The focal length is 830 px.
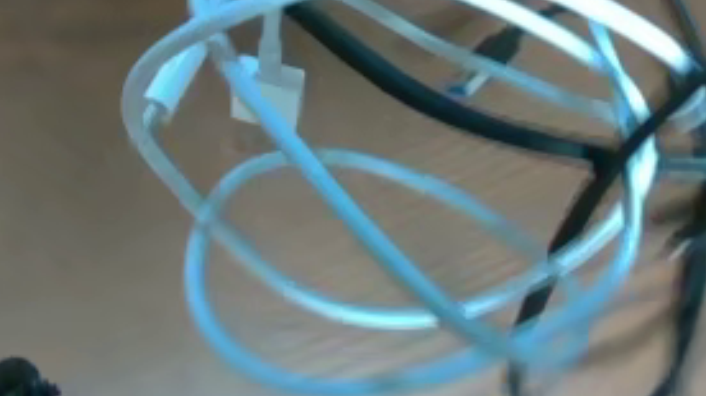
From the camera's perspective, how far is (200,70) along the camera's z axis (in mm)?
314

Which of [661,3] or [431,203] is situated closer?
[431,203]

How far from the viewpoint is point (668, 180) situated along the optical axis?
0.337m

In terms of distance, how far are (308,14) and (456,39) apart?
0.201 feet

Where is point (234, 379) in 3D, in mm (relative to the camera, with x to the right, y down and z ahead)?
(-41, 63, 304)

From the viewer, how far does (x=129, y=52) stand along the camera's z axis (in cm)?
31.1

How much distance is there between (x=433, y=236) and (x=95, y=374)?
0.128 m

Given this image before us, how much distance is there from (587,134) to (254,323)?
0.150 meters

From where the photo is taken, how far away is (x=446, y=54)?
32.8 cm

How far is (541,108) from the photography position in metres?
0.332

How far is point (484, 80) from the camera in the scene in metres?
0.329

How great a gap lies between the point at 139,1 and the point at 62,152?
0.062m

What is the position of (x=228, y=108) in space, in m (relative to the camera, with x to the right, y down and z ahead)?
(-0.046, -0.034, 0.313)

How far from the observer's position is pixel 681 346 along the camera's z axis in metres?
0.331

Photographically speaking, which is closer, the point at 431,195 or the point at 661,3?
the point at 431,195

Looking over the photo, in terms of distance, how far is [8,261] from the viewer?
0.298 meters

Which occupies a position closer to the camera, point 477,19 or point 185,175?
point 185,175

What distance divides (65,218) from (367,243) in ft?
0.348

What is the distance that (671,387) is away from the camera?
0.329 metres

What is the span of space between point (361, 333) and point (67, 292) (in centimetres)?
10.3

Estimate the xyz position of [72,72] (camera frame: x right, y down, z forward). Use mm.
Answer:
(-101, -46, 308)
